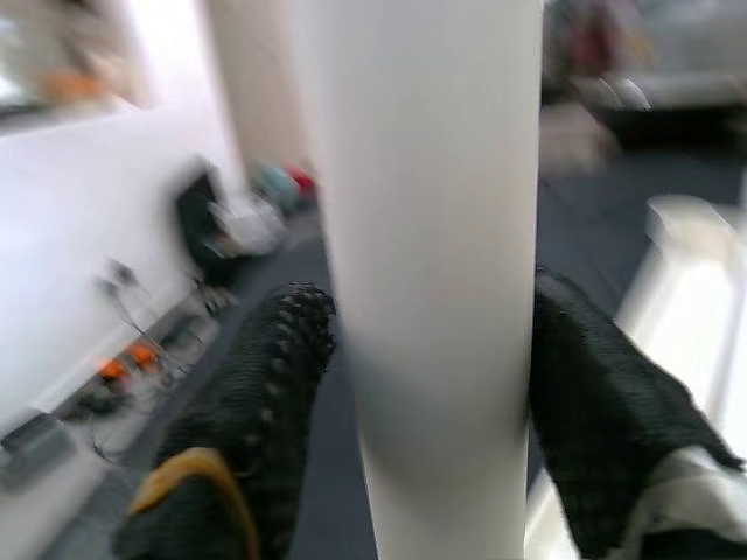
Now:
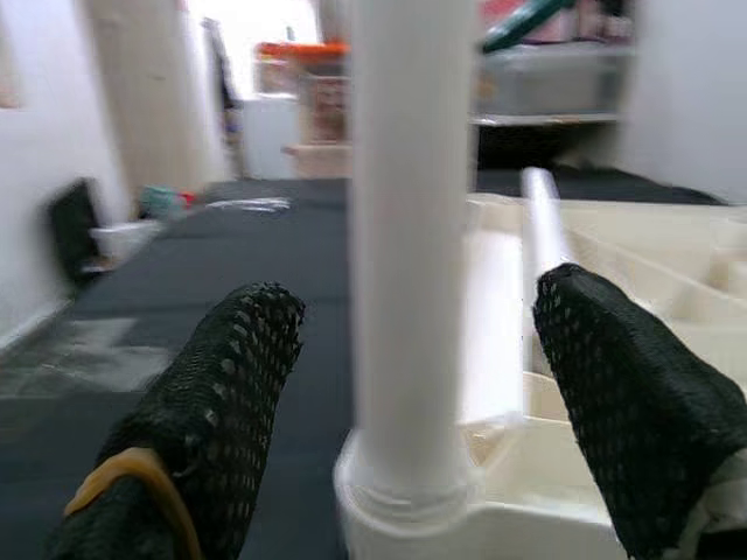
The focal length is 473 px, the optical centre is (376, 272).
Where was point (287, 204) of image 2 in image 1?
hidden
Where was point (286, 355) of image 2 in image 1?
on the gripper
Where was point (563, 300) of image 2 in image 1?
on the gripper
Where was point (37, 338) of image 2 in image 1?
[143, 444]
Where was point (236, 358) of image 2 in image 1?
on the gripper
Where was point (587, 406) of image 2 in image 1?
on the gripper
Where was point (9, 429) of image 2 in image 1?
out of view
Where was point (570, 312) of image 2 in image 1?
on the gripper
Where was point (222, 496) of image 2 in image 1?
on the gripper
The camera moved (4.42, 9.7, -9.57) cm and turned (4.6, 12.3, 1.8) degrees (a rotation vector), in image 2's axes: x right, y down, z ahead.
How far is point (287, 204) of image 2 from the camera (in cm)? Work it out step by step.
Same point in image 1: hidden, so can't triangulate
Depth by eye ≈ 74.7 cm
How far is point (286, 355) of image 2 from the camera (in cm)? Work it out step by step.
Same point in image 1: it moves with the camera, so can't triangulate
Depth by eye ≈ 9.4 cm
